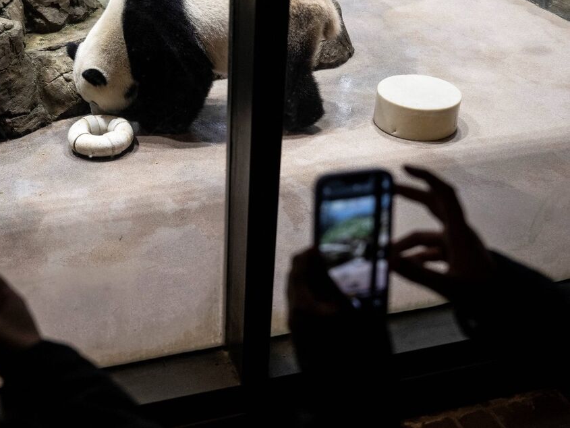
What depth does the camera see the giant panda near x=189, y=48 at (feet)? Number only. 16.6
